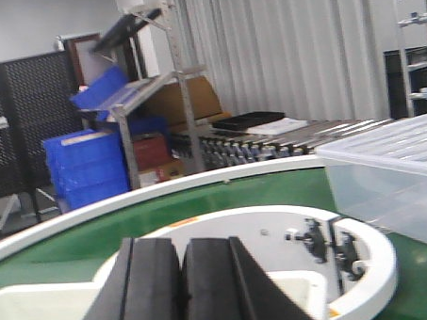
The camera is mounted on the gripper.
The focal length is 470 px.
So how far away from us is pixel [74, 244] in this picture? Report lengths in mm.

1418

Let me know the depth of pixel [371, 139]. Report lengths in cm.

119.3

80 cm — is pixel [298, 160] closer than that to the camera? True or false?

false

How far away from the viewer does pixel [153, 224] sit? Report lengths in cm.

145.3

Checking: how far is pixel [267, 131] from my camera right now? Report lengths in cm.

288.0

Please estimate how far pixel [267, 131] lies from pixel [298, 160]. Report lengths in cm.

114.7

